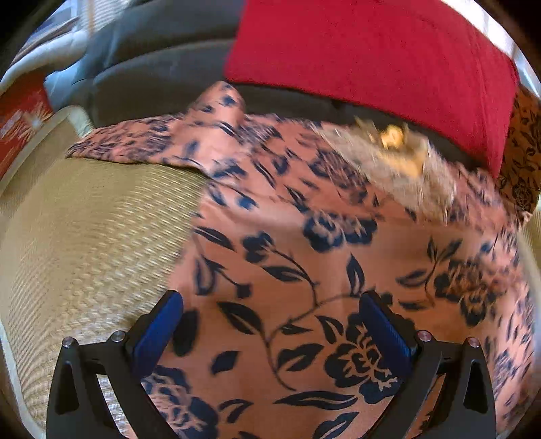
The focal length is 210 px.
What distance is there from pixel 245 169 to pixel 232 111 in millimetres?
96

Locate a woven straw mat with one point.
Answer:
(85,236)

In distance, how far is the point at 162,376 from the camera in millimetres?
99

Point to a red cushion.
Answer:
[372,57]

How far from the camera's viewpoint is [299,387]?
102 mm

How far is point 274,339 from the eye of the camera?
12.3cm

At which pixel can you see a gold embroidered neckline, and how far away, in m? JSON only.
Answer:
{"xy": [392, 159], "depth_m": 0.267}

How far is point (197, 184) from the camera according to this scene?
0.19m

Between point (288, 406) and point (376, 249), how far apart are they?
13.9cm

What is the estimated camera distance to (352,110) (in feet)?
1.10

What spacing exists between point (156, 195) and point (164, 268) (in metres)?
0.08

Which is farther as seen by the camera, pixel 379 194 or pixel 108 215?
pixel 379 194

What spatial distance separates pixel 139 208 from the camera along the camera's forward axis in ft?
0.54

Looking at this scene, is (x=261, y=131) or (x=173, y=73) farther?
(x=173, y=73)

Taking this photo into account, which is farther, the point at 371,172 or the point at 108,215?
the point at 371,172

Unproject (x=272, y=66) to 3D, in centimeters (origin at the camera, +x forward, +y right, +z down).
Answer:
(31.5, 0.7, -32.1)

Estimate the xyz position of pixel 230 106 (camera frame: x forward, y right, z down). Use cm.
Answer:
(23.1, -4.9, -16.0)

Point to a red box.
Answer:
[20,118]

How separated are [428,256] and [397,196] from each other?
0.315 feet

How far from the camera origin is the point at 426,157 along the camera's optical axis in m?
0.25

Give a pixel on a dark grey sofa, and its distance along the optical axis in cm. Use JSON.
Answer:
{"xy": [162, 68], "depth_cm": 32.8}

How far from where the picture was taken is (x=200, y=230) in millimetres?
163
